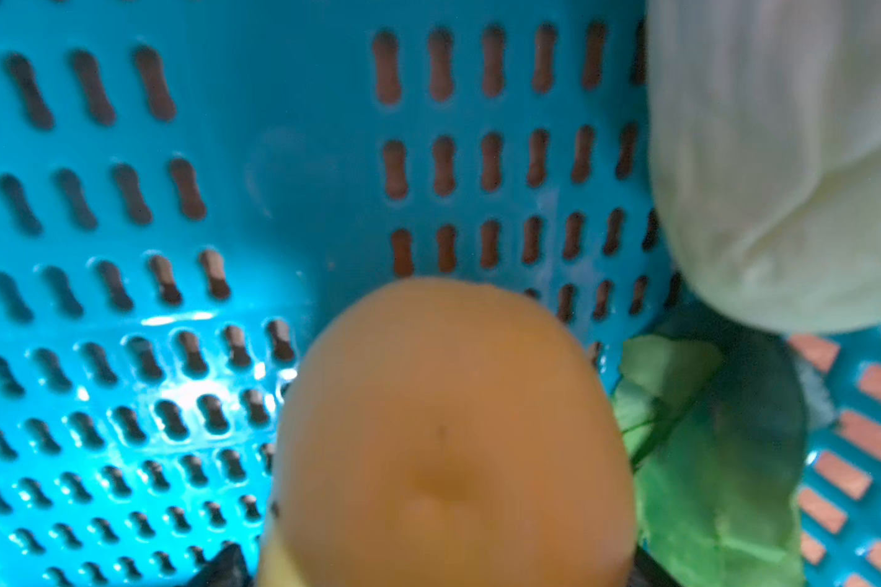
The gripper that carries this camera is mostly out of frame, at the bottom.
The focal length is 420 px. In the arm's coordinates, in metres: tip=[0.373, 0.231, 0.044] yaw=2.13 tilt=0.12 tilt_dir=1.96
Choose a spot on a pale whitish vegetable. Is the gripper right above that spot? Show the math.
Pale whitish vegetable: pixel (843, 87)
Going straight down, the gripper lands at: (416, 477)
Gap right in the image ≈ 0.039 m
Gap up in the image ≈ 0.089 m
Image right, in the arm's axes = (cos(yaw), sin(yaw)) = (cos(2.13), sin(2.13)) = (-0.531, 0.848)
Image up, in the arm's axes = (-sin(yaw), cos(yaw)) = (-0.848, -0.531)
Move = gap right × image right + gap up × image up = 0.039 × (-0.531, 0.848) + 0.089 × (-0.848, -0.531) = (-0.096, -0.014) m
Goal = tip + move = (0.373, 0.231) + (-0.096, -0.014) = (0.277, 0.217) m
Length of the move = √((-0.096)² + (-0.014)²) = 0.097 m
Lined up (within 0.02 m)? 0.097 ≥ 0.02, so no
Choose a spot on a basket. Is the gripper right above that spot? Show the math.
Basket: pixel (157, 157)
Going straight down, the gripper lands at: (416, 477)
Gap right in the image ≈ -0.043 m
Gap up in the image ≈ 0.079 m
Image right, in the arm's axes = (cos(yaw), sin(yaw)) = (cos(2.13), sin(2.13)) = (-0.531, 0.848)
Image up, in the arm's axes = (-sin(yaw), cos(yaw)) = (-0.848, -0.531)
Move = gap right × image right + gap up × image up = -0.043 × (-0.531, 0.848) + 0.079 × (-0.848, -0.531) = (-0.044, -0.078) m
Goal = tip + move = (0.373, 0.231) + (-0.044, -0.078) = (0.329, 0.153) m
Length of the move = √((-0.044)² + (-0.078)²) = 0.090 m
Lined up (within 0.02 m)? 0.090 ≥ 0.02, so no
